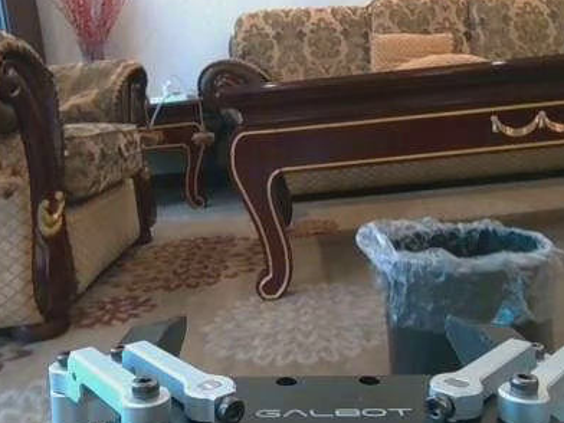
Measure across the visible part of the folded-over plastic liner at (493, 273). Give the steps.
Physical size ≈ 21.4 cm
Edges: (380, 277), (558, 271)
Size in the image = √((558 − 380)² + (277 − 271)²) = 178 px
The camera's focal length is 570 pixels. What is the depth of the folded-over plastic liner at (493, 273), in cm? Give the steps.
Distance = focal length × physical size ÷ size in the image = 570 × 21.4 ÷ 178 = 68.5 cm
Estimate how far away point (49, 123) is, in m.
1.285
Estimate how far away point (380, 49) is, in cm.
300.7
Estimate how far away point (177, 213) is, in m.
2.631
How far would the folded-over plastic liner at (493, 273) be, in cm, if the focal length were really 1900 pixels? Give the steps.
Distance = focal length × physical size ÷ size in the image = 1900 × 21.4 ÷ 178 = 228.4 cm
